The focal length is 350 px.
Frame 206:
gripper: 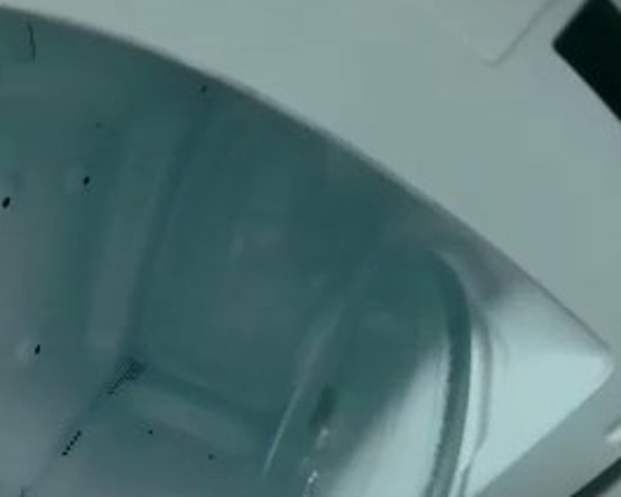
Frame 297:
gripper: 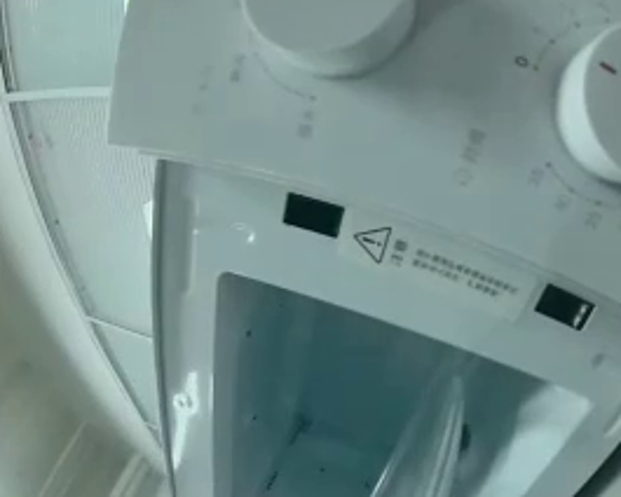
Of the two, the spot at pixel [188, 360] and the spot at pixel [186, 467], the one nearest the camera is the spot at pixel [188, 360].
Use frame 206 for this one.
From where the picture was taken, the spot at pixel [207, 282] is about 12.7 inches away.
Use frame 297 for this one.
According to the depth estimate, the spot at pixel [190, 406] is 6.9 inches from the camera.
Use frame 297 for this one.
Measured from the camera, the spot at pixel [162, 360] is 6.8 inches away.
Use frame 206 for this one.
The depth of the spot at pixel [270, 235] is 11.9 inches.
